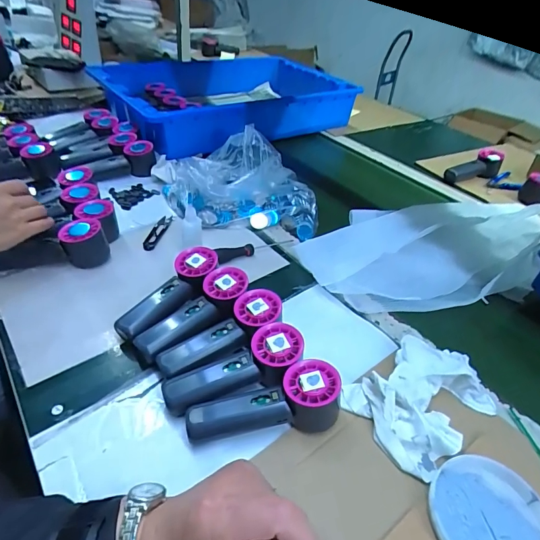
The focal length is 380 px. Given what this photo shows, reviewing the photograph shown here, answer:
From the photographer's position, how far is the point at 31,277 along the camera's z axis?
0.55 m

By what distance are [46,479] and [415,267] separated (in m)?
0.53

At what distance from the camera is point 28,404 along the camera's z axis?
0.40 m

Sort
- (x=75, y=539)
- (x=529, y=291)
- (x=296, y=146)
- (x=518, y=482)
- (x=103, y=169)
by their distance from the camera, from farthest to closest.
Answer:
(x=296, y=146) → (x=103, y=169) → (x=529, y=291) → (x=518, y=482) → (x=75, y=539)

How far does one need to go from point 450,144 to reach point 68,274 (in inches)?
51.27

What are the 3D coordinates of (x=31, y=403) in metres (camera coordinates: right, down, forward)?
(-0.250, 0.140, 0.404)

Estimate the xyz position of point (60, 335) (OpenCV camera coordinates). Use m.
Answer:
(-0.261, 0.082, 0.478)

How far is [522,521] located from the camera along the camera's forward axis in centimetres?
34.4

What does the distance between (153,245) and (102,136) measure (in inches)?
14.51

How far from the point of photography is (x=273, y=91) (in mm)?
1348

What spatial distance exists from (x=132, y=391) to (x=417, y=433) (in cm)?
30.2

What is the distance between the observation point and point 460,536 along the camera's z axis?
32.8 cm

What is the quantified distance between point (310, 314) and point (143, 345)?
22.5 centimetres

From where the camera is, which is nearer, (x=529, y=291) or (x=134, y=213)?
(x=529, y=291)

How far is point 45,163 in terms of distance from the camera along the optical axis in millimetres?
747

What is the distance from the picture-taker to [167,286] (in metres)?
0.50

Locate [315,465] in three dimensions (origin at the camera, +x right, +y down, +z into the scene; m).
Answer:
(0.057, 0.247, 0.485)

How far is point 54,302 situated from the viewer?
1.694 feet

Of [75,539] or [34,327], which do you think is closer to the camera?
[75,539]

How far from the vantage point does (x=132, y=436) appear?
0.38 meters

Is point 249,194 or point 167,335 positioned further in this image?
point 249,194

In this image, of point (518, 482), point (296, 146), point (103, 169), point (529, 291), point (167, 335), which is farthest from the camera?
point (296, 146)

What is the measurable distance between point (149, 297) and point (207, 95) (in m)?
0.92
